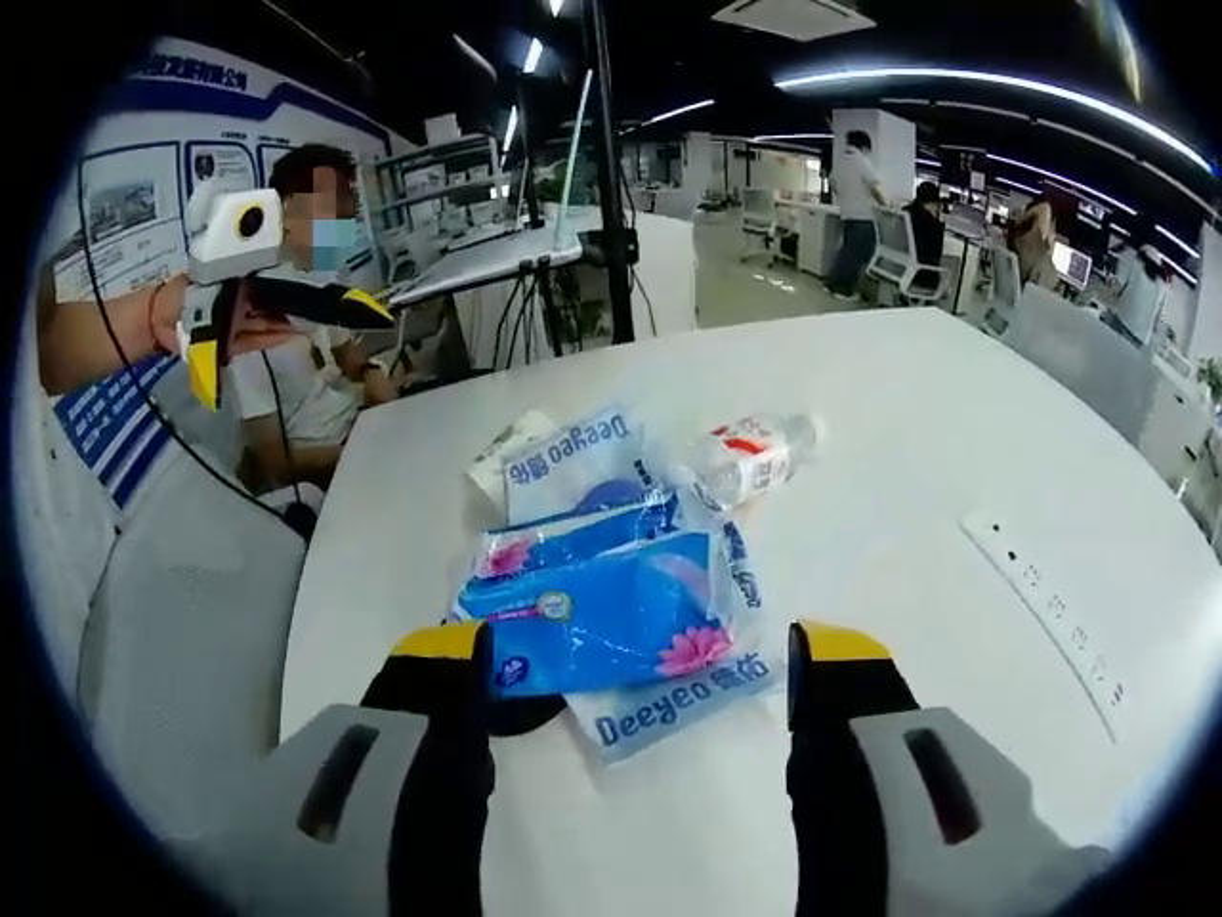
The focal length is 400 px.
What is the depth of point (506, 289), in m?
1.654
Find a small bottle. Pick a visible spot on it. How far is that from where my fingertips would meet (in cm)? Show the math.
Where the fingertips would meet: at (664, 611), depth ≈ 12.8 cm
Small bottle: at (749, 457), depth ≈ 28.1 cm
Ahead = object depth − fingertip depth = 28.1 − 12.8 = 15.3 cm
Right of the fingertips ≈ 7.3 cm
Down from the fingertips ≈ -4.7 cm
Distance = √(ahead² + right² + down²) = √(15.3² + 7.3² + (-4.7)²) = 17.6 cm
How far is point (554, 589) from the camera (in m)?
0.191
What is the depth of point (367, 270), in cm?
334.7
